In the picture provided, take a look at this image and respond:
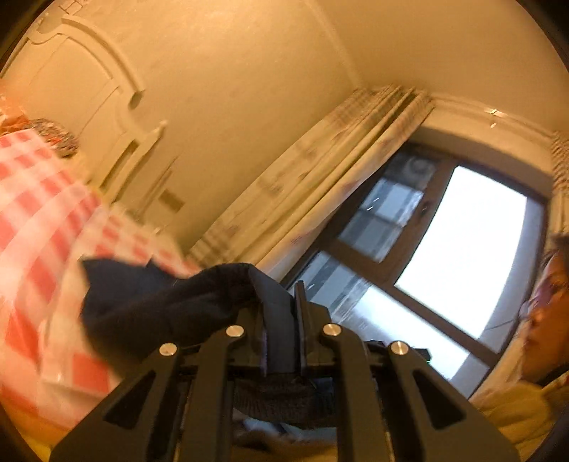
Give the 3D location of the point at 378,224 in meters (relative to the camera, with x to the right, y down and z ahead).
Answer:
(0.623, -0.069, 1.355)

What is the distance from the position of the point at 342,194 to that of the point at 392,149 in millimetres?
491

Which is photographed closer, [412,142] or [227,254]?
[227,254]

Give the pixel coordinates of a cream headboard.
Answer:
(89, 89)

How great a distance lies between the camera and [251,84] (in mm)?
1242

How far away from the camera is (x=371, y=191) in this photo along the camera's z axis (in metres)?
1.506

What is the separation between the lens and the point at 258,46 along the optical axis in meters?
1.113

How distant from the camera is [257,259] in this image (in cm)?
102.9

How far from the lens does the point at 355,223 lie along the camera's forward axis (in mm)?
1447

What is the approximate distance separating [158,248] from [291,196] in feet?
2.513

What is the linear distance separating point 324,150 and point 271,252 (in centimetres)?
80.3

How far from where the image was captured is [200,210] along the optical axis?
145.4 cm

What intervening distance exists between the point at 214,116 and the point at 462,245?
1725 millimetres

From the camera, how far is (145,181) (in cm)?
113.1

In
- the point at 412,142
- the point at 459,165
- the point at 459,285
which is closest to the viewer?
the point at 459,285

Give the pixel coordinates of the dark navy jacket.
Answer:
[160,302]

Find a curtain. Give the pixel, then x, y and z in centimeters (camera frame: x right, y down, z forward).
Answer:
[320, 171], at (21.5, -36.9, 122.6)

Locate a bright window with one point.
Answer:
(462, 249)

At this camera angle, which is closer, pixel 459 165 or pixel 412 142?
pixel 459 165

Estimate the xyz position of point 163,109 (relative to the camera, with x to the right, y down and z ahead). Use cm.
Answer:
(-71.3, -74.2, 100.4)

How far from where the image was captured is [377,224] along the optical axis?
4.455ft
